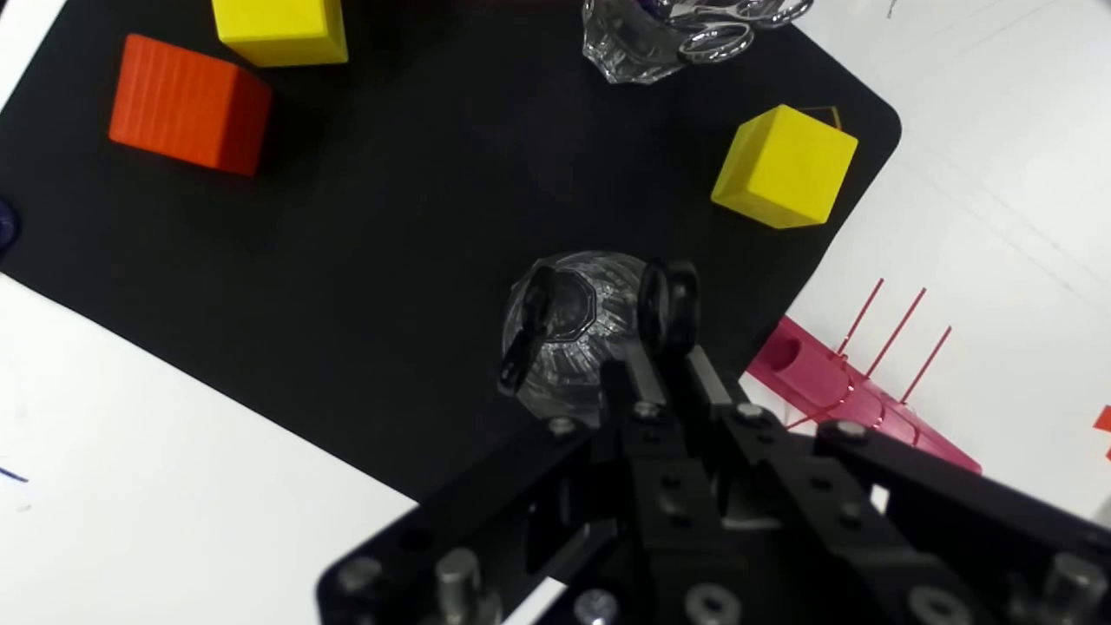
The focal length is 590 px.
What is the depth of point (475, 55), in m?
0.339
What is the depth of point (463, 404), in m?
0.368
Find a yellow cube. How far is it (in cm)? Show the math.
Location: (788, 159)
Opposite edges: (731, 146), (839, 191)
Size in the image = √((839 − 731)² + (191 − 146)²) = 117 px
True size ≈ 6.5 cm
Distance from the camera = focal length × true size ÷ size in the image = 590 × 6.5 ÷ 117 = 32.8 cm
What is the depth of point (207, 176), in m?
0.331
